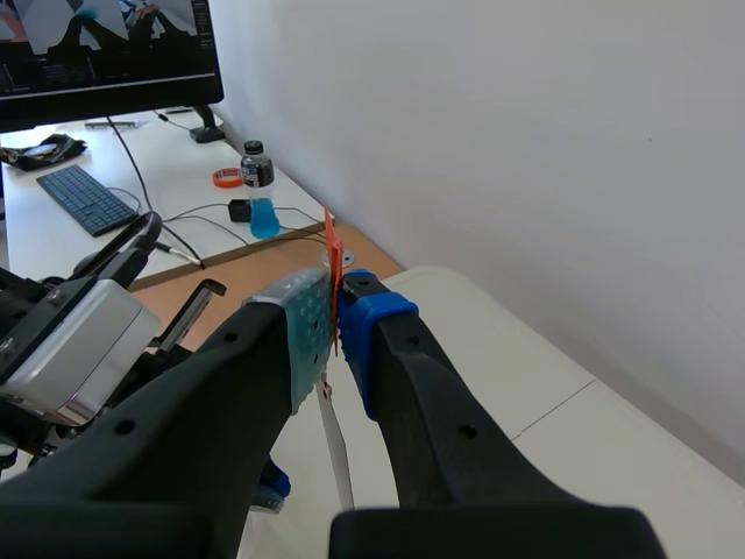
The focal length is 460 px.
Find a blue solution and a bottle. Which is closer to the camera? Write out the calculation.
Blue solution: at (264, 224), depth: about 107.0 cm
Bottle: at (257, 169), depth: about 96.5 cm
Comparison: 96.5 < 107.0
Closer to the camera: bottle
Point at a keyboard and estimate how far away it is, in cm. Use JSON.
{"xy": [94, 206], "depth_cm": 113.7}
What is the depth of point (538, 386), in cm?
48.9
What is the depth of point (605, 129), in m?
0.54
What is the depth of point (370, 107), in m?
0.91
